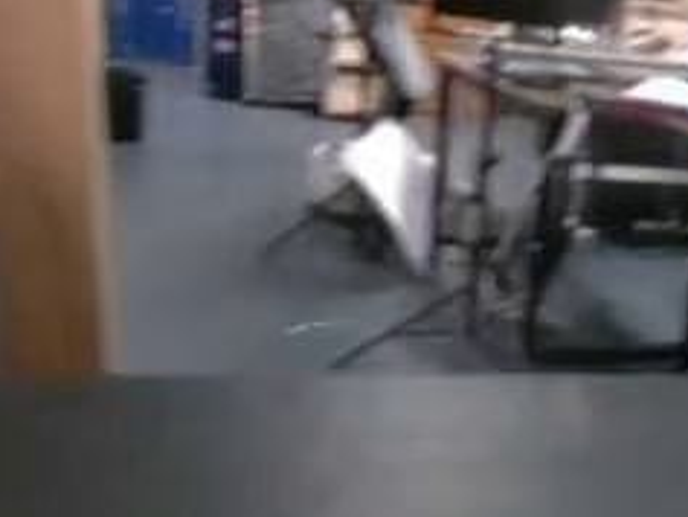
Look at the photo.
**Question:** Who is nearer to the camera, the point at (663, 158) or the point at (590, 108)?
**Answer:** the point at (590, 108)

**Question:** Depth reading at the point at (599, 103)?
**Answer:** 2.18 m

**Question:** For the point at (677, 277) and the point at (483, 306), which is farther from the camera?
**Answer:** the point at (677, 277)

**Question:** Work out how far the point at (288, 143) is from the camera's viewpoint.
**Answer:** 5.40 m

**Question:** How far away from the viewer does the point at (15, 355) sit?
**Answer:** 1.21 m

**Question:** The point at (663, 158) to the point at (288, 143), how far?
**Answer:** 2.16 m

